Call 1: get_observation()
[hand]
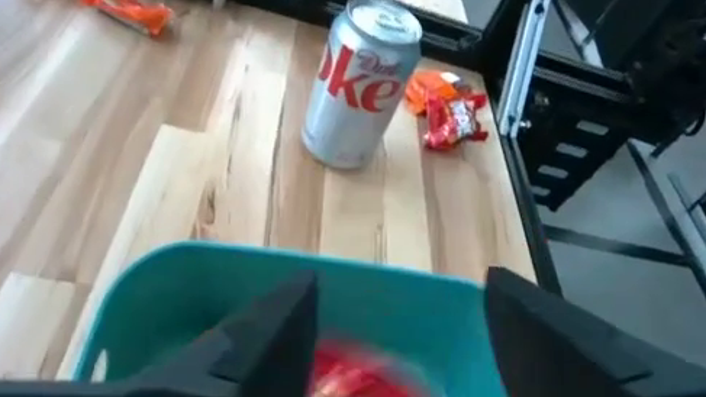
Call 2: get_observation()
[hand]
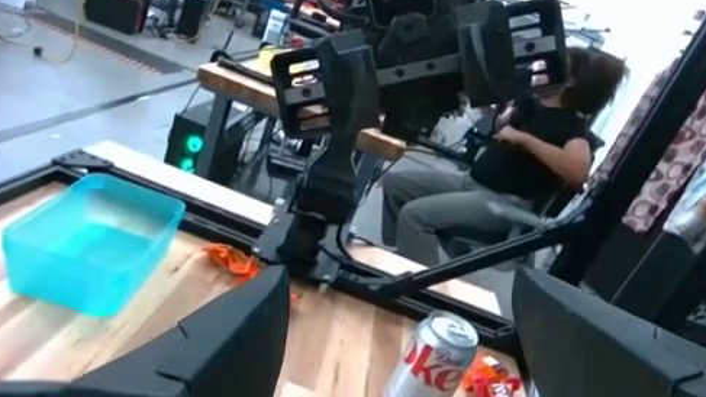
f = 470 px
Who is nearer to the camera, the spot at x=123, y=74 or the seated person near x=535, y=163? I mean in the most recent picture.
The seated person near x=535, y=163
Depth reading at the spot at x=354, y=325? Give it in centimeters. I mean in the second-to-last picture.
27.2 cm
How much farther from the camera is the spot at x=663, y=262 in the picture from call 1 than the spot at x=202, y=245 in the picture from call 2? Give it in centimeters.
119.3 cm
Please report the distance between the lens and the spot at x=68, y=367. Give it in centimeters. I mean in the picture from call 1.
24.5 cm
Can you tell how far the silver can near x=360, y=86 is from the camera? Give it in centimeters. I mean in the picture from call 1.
32.7 cm
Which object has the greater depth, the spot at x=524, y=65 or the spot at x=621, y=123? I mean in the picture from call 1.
The spot at x=621, y=123
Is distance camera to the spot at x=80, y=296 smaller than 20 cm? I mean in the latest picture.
Nope
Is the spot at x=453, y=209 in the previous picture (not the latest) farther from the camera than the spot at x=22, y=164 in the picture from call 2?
Nope
